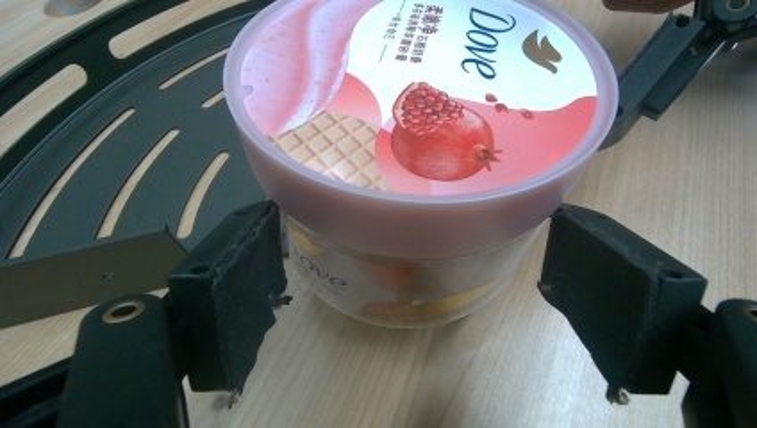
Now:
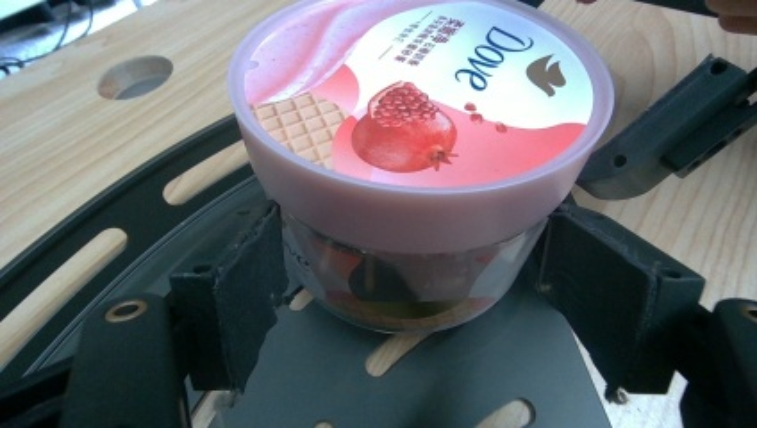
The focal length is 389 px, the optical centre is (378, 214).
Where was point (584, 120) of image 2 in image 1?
moved
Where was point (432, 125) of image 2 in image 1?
moved
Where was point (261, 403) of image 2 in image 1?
[186, 147]
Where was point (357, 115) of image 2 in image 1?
moved
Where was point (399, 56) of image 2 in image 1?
moved
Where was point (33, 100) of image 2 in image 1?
out of view
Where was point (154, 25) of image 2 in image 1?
out of view
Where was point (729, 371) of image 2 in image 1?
on the gripper
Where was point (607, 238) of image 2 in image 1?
on the gripper
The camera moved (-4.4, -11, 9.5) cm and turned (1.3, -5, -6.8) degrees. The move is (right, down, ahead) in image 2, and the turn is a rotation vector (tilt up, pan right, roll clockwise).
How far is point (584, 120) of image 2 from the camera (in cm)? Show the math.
Same point in image 1: it moved, so can't triangulate
Depth ~ 7.7 cm
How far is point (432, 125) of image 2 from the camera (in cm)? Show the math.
Same point in image 1: it moved, so can't triangulate
Depth ~ 7.6 cm
